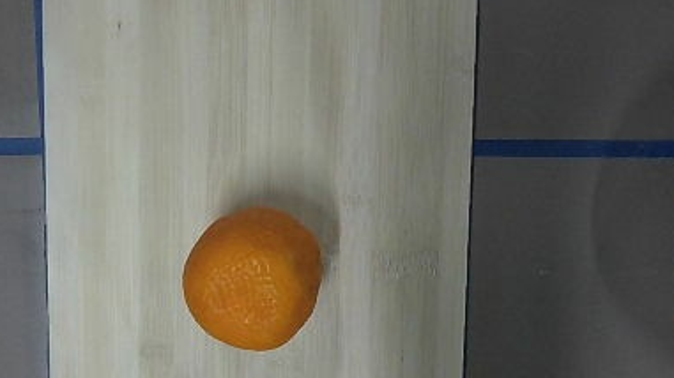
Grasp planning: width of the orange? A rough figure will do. 68 mm.
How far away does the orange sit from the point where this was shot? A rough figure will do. 406 mm.
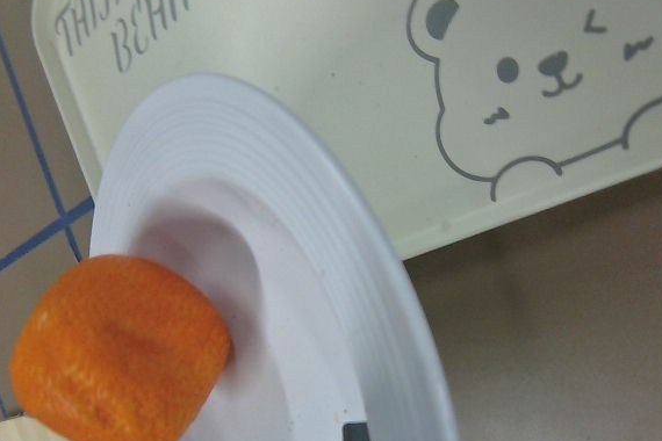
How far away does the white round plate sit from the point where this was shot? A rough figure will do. 170 mm.
